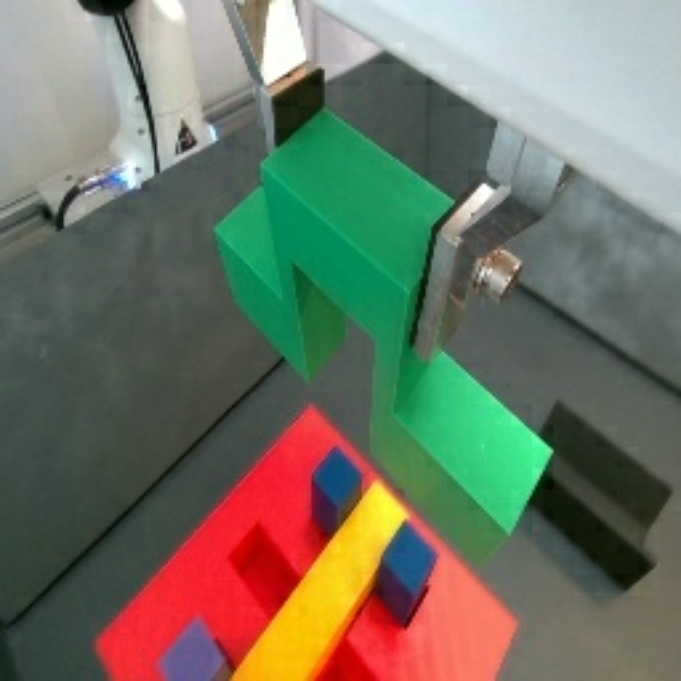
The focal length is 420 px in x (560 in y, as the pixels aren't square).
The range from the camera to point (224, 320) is 47.8 cm.
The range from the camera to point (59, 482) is 38.2 cm.
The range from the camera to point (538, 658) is 35.9 cm.
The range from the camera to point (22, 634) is 35.9 cm.
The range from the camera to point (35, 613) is 36.8 cm.
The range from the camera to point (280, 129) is 14.8 cm.
